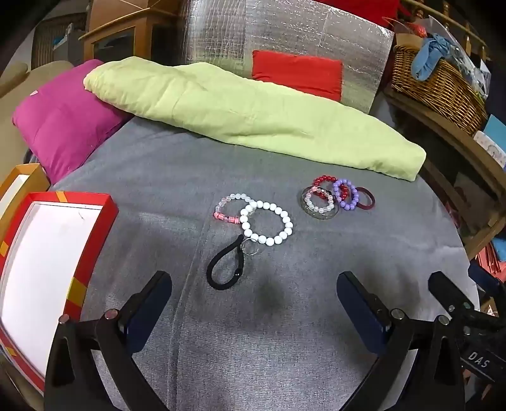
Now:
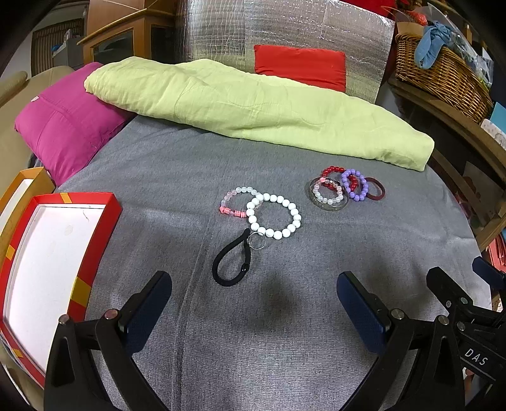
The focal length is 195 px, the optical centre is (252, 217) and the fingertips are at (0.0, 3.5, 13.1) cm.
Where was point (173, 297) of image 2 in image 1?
[171, 297]
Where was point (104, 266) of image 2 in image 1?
[99, 267]
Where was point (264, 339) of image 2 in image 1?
[256, 341]
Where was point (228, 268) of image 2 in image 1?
[222, 272]
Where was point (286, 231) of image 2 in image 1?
[278, 238]
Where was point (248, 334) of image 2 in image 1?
[241, 335]
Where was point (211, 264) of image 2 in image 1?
[205, 268]
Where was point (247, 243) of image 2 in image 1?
[240, 249]
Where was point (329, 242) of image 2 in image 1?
[320, 249]
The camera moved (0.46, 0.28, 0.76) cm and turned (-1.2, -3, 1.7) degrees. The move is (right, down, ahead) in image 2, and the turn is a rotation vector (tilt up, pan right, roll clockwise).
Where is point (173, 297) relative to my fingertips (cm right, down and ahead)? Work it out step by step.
In image 1: (171, 297)
Lens distortion: too large to triangulate
Estimated depth ≈ 16.0 cm
Right of the camera ≈ -7.4 cm
Down from the camera ≈ 7.4 cm
From the fingertips = (right, down, depth) - fingertips = (-7.4, 7.4, 16.0) - (0.0, 3.5, 13.1) = (-7.4, 3.9, 2.9) cm
Between the fingers? no
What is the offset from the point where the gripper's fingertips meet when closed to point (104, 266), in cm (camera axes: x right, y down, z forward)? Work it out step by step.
In image 1: (99, 267)
Lens distortion: too large to triangulate
Estimated depth ≈ 16.7 cm
Right of the camera ≈ -16.7 cm
Down from the camera ≈ 5.5 cm
From the fingertips = (right, down, depth) - fingertips = (-16.7, 5.5, 16.7) - (0.0, 3.5, 13.1) = (-16.7, 2.0, 3.6) cm
Between the fingers? no
